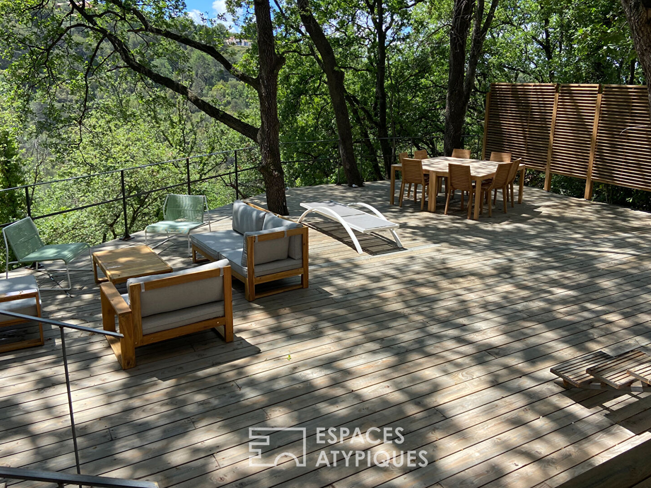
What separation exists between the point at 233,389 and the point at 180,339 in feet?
3.42

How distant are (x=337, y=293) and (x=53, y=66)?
8.62 metres

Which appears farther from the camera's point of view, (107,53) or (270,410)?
(107,53)

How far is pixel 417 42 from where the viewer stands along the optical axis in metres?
16.0

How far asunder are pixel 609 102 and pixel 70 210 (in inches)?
342

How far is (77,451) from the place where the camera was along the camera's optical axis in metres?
2.90

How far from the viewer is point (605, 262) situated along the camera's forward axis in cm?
660

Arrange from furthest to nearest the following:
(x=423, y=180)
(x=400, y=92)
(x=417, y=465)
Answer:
(x=400, y=92)
(x=423, y=180)
(x=417, y=465)

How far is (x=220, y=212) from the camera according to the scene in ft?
31.3

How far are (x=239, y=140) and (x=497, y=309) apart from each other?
23004 millimetres

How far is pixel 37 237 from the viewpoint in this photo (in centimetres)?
608

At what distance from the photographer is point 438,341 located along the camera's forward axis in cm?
459

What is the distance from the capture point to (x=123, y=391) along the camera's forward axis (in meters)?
3.92

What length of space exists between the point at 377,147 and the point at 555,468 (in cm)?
1685

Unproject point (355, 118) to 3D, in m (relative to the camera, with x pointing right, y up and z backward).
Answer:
(0.99, 4.13, -17.81)

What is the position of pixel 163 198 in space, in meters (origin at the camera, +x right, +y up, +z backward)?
(-6.35, 1.79, -21.45)

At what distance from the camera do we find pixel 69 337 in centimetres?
476

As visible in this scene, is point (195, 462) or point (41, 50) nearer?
point (195, 462)

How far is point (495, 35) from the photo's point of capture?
1799cm

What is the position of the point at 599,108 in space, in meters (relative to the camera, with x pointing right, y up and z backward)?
(4.84, 2.39, -9.47)

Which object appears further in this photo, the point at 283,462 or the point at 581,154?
the point at 581,154

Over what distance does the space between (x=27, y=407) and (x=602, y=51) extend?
1290 centimetres

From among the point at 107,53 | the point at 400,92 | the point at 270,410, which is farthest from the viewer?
the point at 400,92
